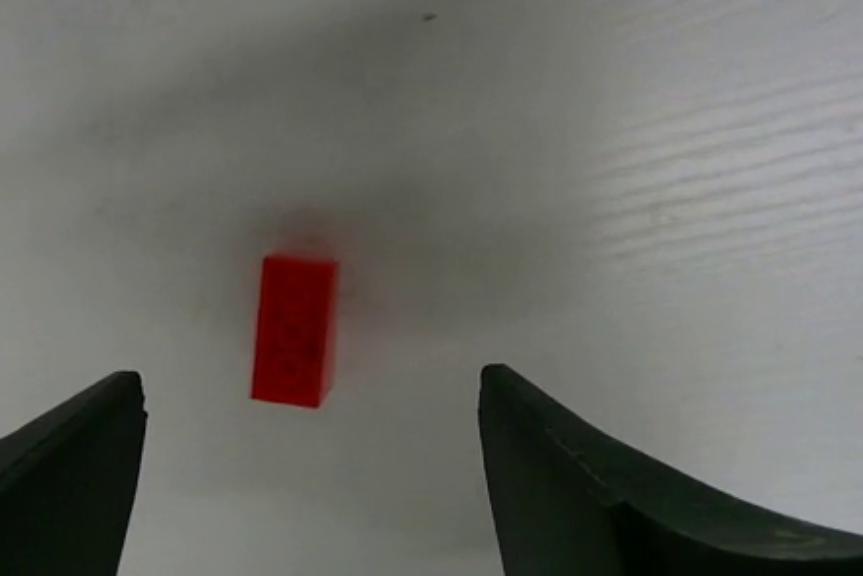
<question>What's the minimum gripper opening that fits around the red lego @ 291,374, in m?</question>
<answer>That'd be about 0.017 m.</answer>
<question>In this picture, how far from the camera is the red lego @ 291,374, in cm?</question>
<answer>About 17.0 cm.</answer>
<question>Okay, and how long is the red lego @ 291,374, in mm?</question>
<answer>Roughly 32 mm.</answer>
